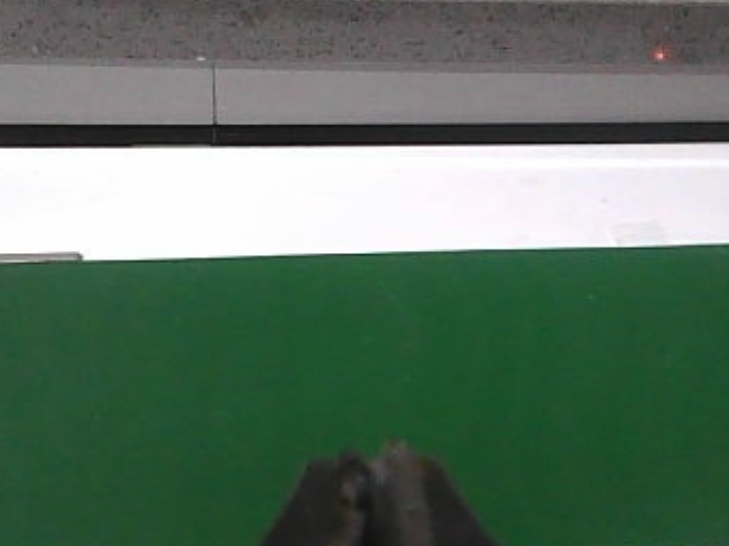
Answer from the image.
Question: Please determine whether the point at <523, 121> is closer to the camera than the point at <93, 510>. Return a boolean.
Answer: false

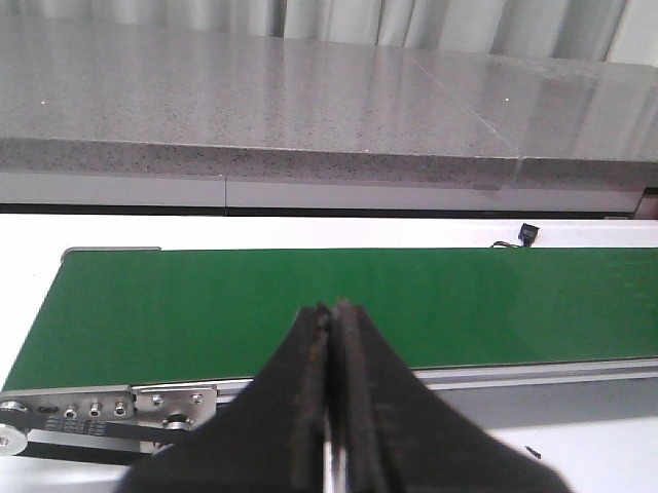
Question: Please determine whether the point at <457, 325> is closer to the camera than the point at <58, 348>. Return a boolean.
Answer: false

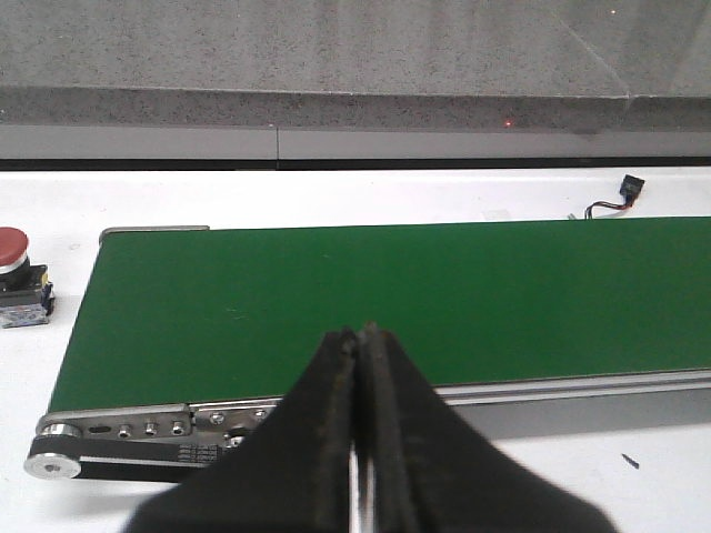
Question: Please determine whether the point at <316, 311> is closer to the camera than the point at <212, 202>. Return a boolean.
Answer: true

